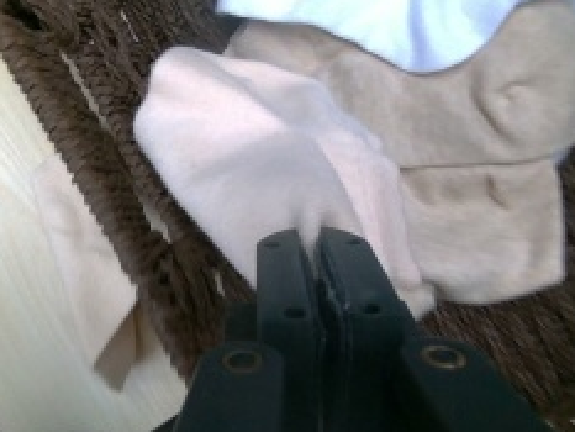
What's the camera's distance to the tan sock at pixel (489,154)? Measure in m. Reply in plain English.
Estimated at 0.217 m.

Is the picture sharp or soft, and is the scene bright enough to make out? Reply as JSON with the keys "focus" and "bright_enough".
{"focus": "soft", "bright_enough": true}

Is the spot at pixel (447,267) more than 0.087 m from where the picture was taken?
yep

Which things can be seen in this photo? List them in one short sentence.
A black gripper, several soft fabric items that look like socks, a dark brown woven basket and a pale surface are in view.

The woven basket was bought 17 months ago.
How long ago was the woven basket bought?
17 months ago

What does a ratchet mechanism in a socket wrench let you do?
It lets you turn a fastener in one direction and swing the handle back without removing the wrench.

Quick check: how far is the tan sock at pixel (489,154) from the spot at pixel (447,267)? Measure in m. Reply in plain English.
The distance is about 0.049 m.

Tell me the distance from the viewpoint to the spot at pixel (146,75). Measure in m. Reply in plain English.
It's about 0.248 m away.

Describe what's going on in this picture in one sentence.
A black two-jawed gripper is at a pale pink piece of fabric, with more soft fabric items lying in a dark brown woven basket.

